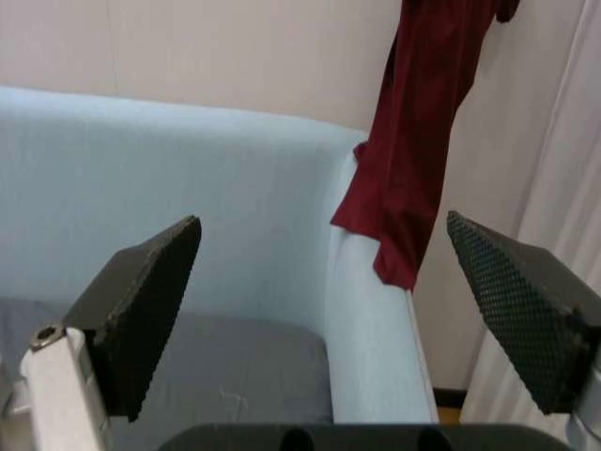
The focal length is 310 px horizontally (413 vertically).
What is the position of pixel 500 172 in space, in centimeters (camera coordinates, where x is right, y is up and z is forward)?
(60.1, 12.3, 89.3)

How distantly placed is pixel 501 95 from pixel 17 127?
1242mm

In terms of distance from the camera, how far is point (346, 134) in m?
0.731

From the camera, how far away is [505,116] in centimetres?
84.5

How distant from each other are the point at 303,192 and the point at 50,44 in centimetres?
70.3

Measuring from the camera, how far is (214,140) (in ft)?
2.413

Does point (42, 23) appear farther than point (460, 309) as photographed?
No

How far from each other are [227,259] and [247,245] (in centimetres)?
6.3

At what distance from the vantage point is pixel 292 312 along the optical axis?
33.44 inches

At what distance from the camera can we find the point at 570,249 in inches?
27.46

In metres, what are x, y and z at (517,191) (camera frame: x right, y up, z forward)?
(0.666, 0.083, 0.909)

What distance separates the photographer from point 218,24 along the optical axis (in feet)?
2.488

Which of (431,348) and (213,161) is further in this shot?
(431,348)

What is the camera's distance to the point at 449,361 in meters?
1.112

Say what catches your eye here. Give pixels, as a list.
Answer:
- garment (418, 140)

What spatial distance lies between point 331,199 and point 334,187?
23 millimetres

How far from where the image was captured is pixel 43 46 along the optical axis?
767 millimetres
